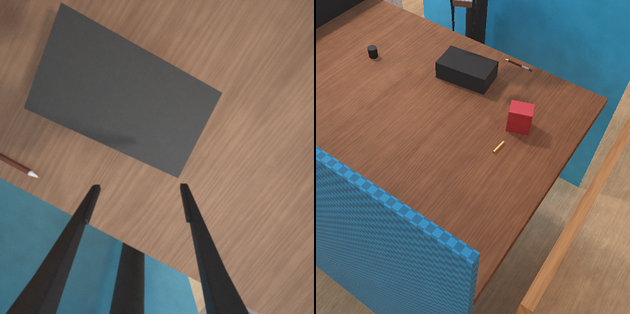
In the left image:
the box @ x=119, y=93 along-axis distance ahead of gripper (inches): 3.4
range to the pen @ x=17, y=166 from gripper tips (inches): 8.0
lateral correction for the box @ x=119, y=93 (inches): left 0.9
